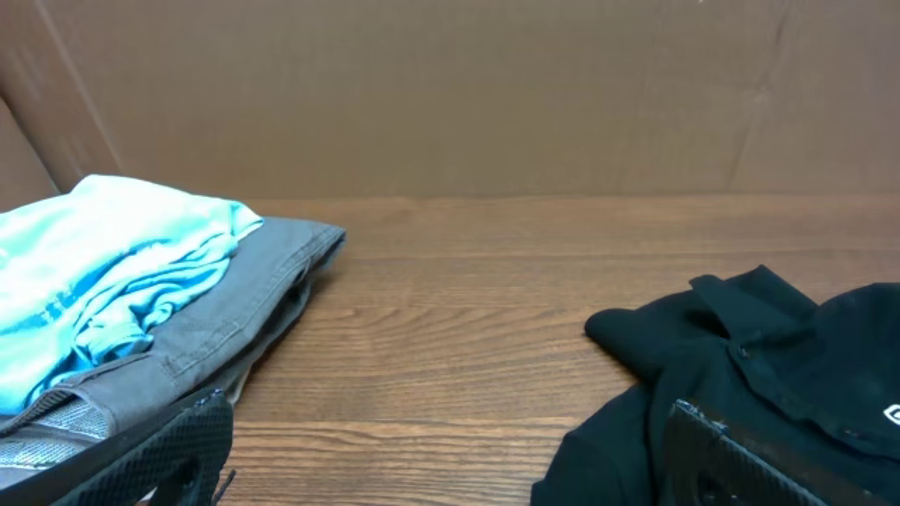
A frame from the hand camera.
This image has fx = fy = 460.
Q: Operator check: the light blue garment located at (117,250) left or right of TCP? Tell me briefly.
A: From what I can see, left.
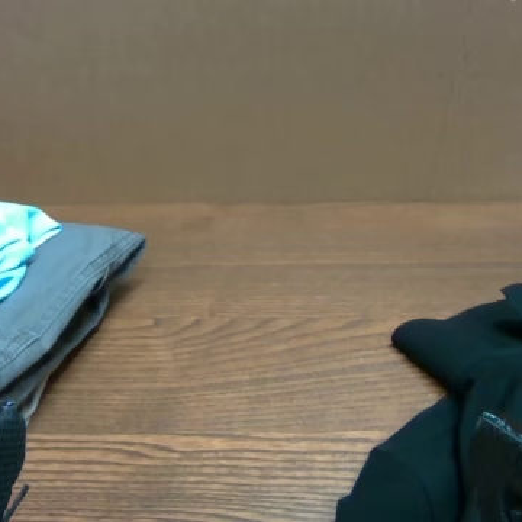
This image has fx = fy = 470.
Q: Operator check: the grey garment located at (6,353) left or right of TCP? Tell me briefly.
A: From what I can see, left.
